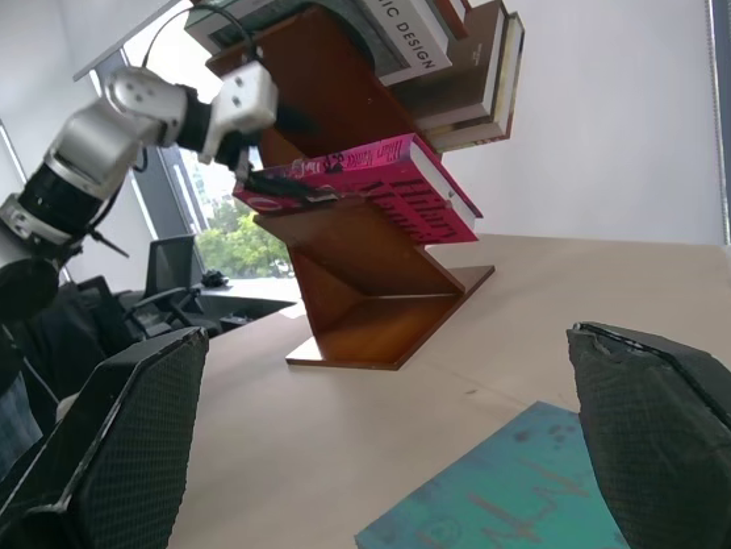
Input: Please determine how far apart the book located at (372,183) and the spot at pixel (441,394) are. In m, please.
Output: 0.202
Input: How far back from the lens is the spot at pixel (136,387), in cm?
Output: 6.9
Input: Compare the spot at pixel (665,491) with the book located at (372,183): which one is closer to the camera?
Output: spot at pixel (665,491)
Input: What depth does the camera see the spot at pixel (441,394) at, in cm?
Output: 45.2
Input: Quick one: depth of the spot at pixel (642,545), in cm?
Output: 7.7
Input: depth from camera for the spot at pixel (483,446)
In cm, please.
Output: 31.6
